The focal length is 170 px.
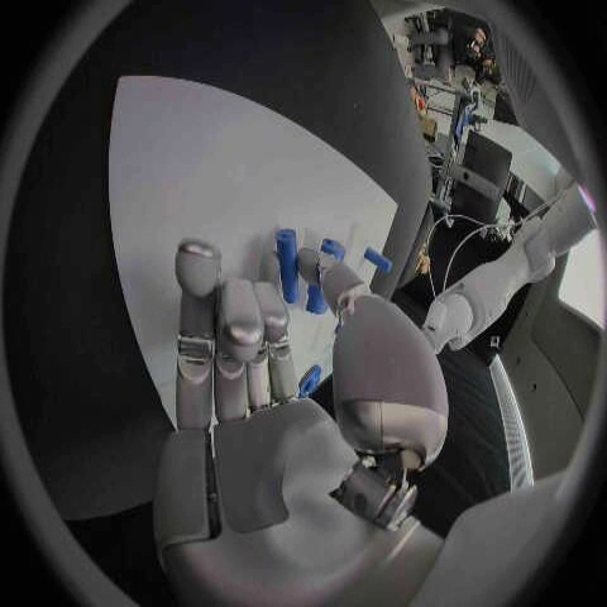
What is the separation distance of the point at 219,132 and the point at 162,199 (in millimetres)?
44

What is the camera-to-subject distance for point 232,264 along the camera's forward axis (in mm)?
120

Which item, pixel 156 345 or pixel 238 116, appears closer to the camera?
pixel 238 116

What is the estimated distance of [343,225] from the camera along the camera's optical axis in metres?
0.189

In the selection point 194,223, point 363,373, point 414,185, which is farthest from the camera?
point 414,185

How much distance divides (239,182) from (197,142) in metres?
0.034

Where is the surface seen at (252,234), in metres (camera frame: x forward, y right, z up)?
(0.120, -0.034, 0.040)

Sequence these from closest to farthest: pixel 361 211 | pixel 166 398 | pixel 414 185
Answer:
1. pixel 166 398
2. pixel 361 211
3. pixel 414 185

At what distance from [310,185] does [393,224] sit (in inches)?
10.50

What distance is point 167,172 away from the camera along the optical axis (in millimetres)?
65

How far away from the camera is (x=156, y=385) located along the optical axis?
111mm

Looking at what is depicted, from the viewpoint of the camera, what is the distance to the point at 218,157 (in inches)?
3.14

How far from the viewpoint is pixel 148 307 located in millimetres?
87

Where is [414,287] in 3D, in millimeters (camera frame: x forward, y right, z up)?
(2375, 1858, 196)

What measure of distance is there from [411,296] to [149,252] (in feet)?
9.751

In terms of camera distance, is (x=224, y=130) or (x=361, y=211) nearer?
(x=224, y=130)

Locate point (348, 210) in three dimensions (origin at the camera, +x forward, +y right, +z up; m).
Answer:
(0.183, 0.058, 0.086)

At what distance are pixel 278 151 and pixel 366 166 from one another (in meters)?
0.129

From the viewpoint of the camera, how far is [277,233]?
0.124 m

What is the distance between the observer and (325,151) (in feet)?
0.415

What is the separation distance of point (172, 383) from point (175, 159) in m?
0.142

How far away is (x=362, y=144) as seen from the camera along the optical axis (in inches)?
6.00

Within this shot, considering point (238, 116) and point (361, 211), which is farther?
point (361, 211)
